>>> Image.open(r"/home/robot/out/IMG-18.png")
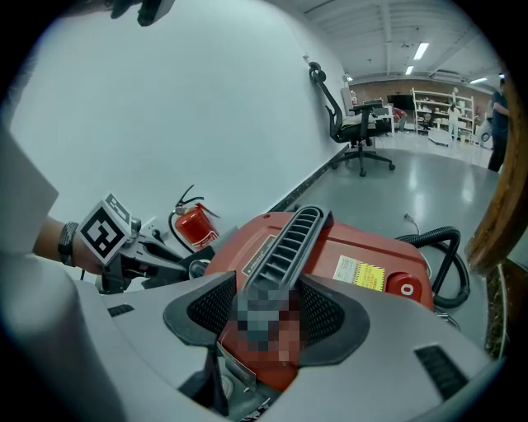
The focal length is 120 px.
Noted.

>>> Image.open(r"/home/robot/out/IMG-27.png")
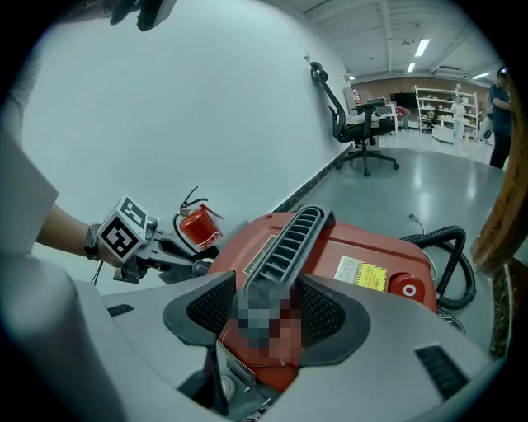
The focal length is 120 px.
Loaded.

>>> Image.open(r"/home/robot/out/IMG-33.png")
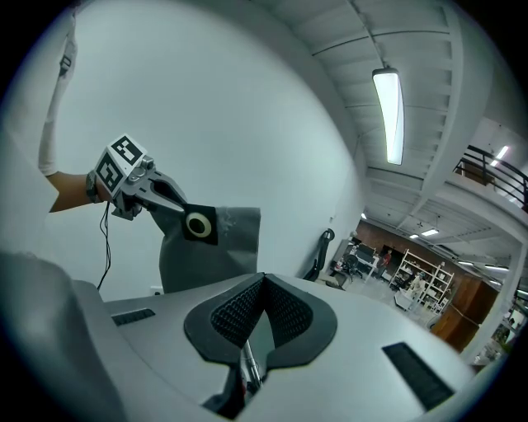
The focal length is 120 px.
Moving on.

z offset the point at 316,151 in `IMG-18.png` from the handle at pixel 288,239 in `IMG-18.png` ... 101cm
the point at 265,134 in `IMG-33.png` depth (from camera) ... 67cm
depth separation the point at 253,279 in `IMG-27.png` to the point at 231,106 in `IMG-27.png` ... 43cm
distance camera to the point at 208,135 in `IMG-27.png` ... 50cm
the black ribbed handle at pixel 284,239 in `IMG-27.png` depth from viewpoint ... 11cm
